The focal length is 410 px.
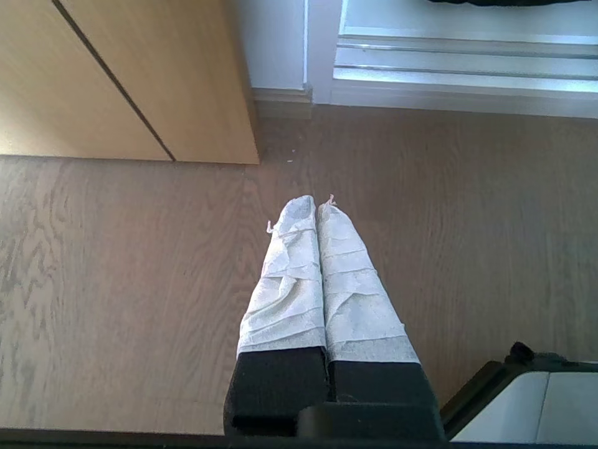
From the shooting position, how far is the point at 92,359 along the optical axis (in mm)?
665

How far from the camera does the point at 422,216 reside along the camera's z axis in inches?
28.88

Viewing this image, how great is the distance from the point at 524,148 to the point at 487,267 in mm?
237

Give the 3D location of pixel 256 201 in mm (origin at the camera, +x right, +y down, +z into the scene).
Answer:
(-78, -41, 733)

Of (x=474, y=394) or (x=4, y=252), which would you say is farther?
(x=4, y=252)

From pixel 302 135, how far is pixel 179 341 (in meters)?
0.430

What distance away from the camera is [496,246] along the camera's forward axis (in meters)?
0.724

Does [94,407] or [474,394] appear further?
[94,407]

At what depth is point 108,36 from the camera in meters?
0.403

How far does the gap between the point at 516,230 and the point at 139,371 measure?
27.26 inches

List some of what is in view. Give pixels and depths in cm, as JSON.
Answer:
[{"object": "light wood cabinet", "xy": [173, 75], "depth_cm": 46.9}, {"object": "bare wood floor", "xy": [60, 280], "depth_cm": 69.3}]

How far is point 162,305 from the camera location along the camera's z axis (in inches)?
27.05

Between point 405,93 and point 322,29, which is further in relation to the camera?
point 405,93

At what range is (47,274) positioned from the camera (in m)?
0.695

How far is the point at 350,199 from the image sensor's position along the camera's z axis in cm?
73.8

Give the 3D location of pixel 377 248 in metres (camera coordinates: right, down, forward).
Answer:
(0.134, 0.042, 0.716)

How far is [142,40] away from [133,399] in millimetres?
550

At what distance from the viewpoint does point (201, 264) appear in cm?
70.5
